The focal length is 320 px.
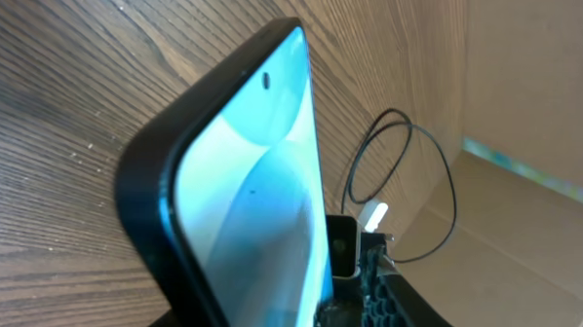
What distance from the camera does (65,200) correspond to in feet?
0.685

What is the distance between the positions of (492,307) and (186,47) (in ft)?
3.056

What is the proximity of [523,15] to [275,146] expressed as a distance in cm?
56.9

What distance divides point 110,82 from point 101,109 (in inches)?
0.72

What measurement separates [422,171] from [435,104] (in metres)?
0.214

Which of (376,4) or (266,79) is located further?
(376,4)

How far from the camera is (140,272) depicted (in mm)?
286

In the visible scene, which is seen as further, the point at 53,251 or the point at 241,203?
the point at 53,251

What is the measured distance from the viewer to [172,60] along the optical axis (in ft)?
0.703

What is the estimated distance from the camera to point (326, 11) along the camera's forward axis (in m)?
0.293

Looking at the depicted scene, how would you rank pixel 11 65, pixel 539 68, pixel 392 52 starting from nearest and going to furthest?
pixel 11 65 < pixel 392 52 < pixel 539 68

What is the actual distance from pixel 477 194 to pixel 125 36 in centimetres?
97.8

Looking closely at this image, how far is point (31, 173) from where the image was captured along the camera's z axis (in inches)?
7.39

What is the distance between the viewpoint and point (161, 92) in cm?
21.9

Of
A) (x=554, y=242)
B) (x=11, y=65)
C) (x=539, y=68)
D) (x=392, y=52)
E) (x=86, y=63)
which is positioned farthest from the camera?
(x=554, y=242)

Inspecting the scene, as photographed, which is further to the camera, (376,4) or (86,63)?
(376,4)

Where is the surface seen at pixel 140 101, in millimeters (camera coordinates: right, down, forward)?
(-101, -42, 213)

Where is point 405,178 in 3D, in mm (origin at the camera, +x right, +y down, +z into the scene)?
(252, 33, 699)

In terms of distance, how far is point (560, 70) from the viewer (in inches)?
20.05

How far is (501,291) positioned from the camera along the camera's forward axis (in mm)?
797

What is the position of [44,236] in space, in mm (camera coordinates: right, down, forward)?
(-164, 48, 210)

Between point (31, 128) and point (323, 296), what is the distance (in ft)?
0.597

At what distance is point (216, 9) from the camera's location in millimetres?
219
